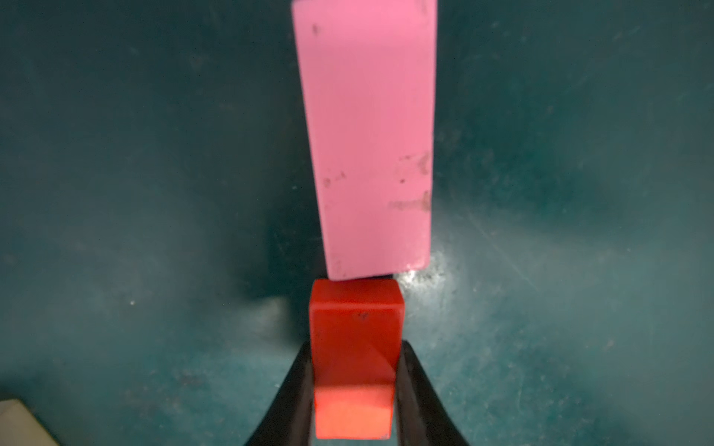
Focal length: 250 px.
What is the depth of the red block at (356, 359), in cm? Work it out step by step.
True size ≈ 2.6 cm
Endpoints: (312, 359), (398, 359)
Size in pixels = 398 - 312 = 86 px
Depth = focal length · true size / size in pixels = 250 · 2.6 / 86 = 7.6 cm
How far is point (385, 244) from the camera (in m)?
0.06
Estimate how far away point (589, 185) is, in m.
0.08
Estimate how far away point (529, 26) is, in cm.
6.1
